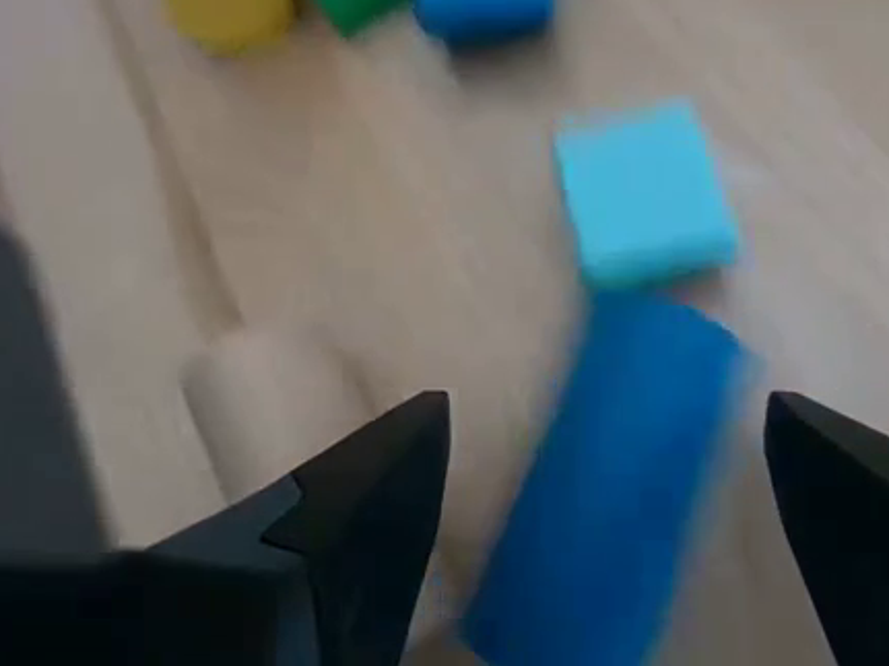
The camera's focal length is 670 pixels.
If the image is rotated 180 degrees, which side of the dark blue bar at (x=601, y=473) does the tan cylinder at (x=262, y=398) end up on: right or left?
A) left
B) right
B)
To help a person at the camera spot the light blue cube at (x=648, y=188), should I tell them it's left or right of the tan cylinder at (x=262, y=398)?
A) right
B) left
A)
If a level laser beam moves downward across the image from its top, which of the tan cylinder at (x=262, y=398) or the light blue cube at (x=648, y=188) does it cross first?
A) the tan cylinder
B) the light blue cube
B)
